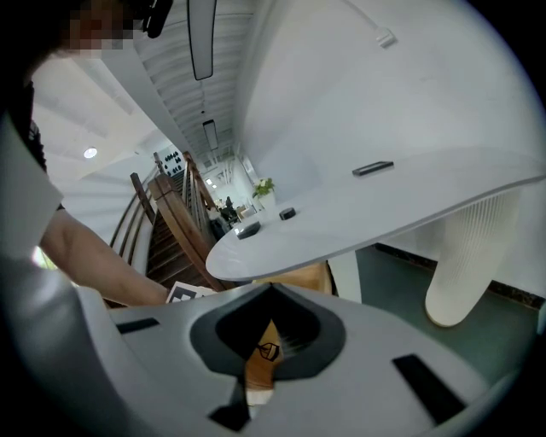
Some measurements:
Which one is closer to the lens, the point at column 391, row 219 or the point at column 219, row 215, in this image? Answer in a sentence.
From the camera's viewpoint, the closer of the point at column 391, row 219 and the point at column 219, row 215 is the point at column 391, row 219.
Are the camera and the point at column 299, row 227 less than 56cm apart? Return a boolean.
true
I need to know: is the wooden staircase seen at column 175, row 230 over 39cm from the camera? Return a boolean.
true
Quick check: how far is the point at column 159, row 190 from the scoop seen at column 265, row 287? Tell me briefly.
I don't see a scoop.
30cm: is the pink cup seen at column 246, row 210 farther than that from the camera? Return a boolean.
I can't see the pink cup here.
